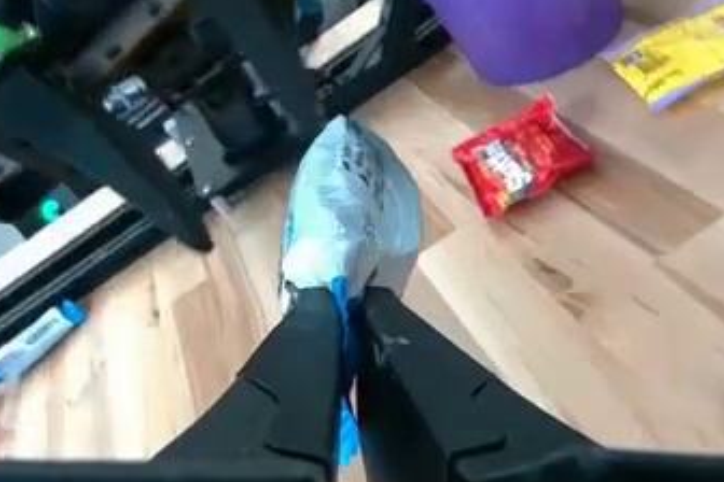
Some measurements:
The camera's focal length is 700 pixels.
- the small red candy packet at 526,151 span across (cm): 6.5
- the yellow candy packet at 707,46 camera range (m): 0.402
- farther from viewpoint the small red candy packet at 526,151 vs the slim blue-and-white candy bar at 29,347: slim blue-and-white candy bar
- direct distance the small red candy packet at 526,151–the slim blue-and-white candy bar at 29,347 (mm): 415
